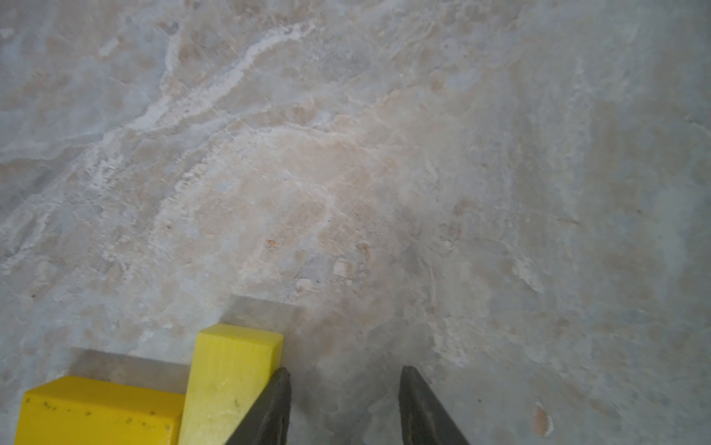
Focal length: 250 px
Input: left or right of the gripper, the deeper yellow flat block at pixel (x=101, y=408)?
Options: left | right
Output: left
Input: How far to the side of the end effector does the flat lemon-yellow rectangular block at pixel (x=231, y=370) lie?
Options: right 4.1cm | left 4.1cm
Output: left 4.1cm
